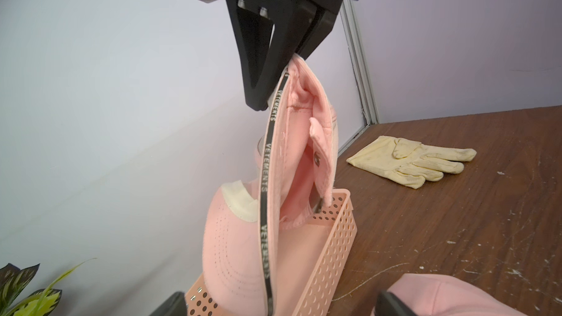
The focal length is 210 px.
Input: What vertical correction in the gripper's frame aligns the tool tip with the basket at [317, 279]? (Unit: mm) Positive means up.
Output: -141
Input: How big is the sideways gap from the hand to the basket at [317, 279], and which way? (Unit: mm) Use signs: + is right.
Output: +52
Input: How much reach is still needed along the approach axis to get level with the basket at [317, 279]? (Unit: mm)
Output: 123
